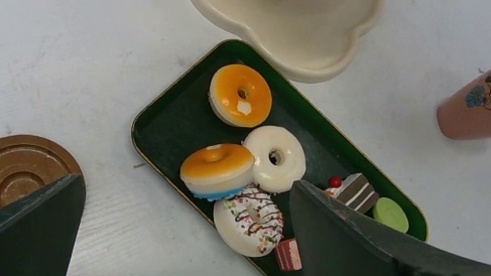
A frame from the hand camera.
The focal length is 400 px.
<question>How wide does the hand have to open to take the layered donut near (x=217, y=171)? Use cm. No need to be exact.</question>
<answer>Approximately 6 centimetres</answer>
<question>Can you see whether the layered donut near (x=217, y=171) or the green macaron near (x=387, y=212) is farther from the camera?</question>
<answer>The green macaron</answer>
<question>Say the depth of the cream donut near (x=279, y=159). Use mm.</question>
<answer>Approximately 403 millimetres</answer>
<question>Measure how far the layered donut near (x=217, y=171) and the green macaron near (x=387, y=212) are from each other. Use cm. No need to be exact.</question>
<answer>Approximately 22 centimetres</answer>
